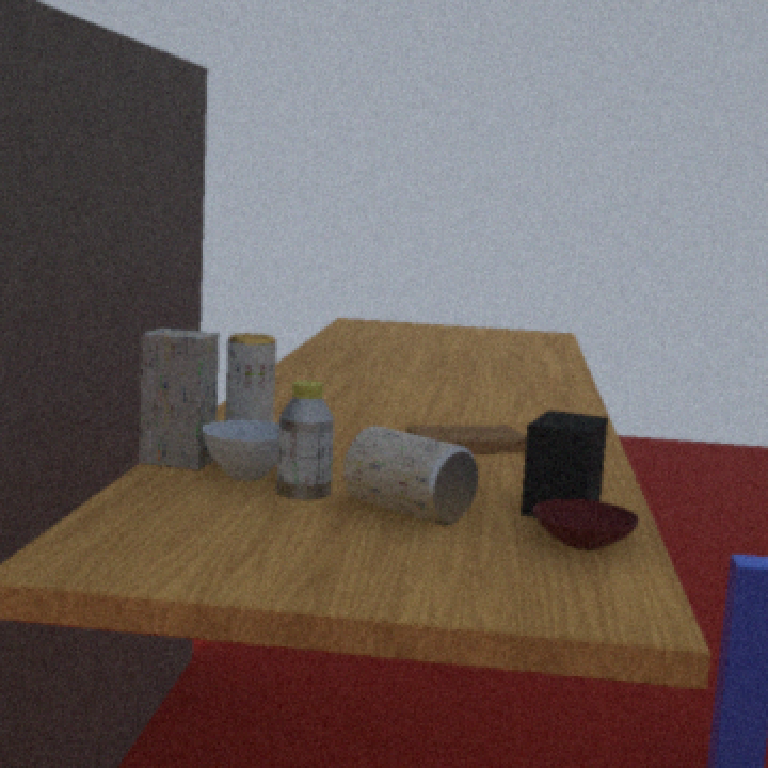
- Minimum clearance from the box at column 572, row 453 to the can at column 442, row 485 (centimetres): 4.7cm
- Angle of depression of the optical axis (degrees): 10 degrees
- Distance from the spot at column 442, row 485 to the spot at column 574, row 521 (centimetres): 12.9cm
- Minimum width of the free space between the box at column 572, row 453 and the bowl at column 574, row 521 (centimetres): 0.9cm
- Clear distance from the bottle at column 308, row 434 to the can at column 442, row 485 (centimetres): 2.8cm
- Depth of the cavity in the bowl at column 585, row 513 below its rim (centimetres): 2.4cm
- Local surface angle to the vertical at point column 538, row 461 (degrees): 0 degrees
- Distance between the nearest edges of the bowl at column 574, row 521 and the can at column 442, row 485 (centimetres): 6.2cm
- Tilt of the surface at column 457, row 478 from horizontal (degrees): 90 degrees
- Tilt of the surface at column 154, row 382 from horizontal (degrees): 90 degrees
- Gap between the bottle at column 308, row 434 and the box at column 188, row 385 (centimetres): 10.3cm
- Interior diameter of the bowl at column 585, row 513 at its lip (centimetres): 9.0cm
